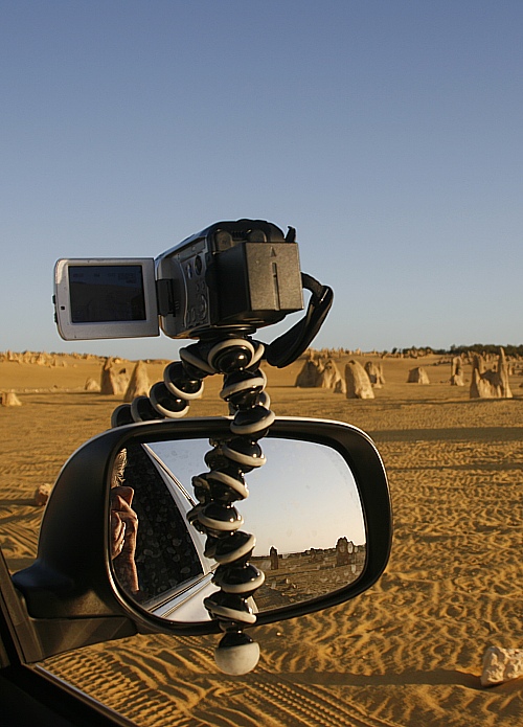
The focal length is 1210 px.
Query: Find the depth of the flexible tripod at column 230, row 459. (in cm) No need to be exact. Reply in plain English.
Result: Along the camera's viewing axis, the flexible tripod at column 230, row 459 is 79 centimeters out.
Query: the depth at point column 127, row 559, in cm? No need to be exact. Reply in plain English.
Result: The range from the camera to point column 127, row 559 is 82 centimeters.
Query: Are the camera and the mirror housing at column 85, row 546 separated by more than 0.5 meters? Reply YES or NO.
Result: YES
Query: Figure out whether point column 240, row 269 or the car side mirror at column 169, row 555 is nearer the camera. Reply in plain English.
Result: Of the car side mirror at column 169, row 555 and point column 240, row 269, the camera is closer to point column 240, row 269.
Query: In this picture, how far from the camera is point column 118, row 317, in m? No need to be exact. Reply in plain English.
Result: In camera coordinates, point column 118, row 317 has a depth of 0.83 meters.
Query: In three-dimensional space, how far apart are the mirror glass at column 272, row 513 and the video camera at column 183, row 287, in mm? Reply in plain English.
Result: Going straight from the mirror glass at column 272, row 513 to the video camera at column 183, row 287 covers 176 millimeters.
